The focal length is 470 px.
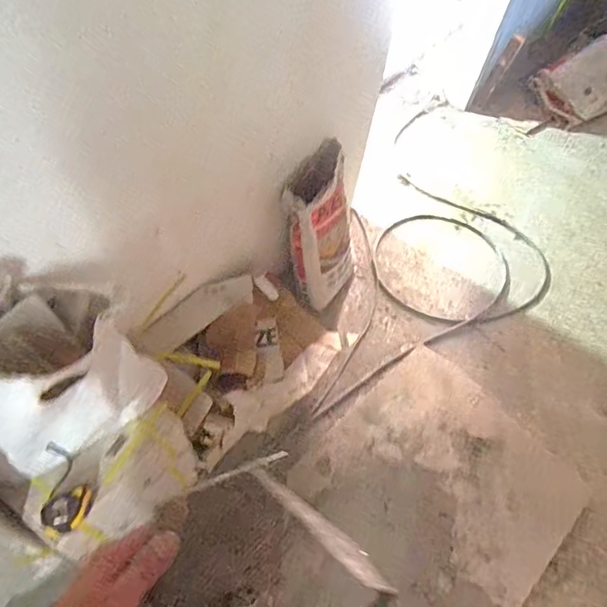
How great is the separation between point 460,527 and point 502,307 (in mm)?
877

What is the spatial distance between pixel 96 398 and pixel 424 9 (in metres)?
2.529

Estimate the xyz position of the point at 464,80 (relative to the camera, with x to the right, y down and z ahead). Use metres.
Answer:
(0.870, -1.207, 2.563)

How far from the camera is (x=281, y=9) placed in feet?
3.763

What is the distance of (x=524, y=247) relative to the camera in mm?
2080

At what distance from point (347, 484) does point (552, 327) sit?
102.9 centimetres

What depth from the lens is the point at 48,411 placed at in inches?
31.33

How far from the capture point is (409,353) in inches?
66.39

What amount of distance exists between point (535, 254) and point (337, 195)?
3.631 feet

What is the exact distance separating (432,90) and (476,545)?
2300mm

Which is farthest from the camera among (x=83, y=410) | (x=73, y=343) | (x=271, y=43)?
(x=271, y=43)

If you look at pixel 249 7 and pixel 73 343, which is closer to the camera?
pixel 73 343

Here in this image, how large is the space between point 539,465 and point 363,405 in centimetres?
56.6

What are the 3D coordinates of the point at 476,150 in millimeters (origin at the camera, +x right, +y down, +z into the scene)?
(899, -795, 2465)

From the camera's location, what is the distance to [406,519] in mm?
1380

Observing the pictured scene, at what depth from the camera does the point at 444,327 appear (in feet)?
5.800

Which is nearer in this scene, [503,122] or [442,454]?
[442,454]

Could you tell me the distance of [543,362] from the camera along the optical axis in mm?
1737

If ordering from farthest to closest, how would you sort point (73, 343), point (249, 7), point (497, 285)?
1. point (497, 285)
2. point (249, 7)
3. point (73, 343)

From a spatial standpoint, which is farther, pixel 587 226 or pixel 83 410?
pixel 587 226

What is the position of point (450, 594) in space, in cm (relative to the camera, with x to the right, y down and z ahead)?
(39.9, 78.9, 128.3)

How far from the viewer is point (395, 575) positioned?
51.67 inches

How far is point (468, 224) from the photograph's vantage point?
6.870 ft
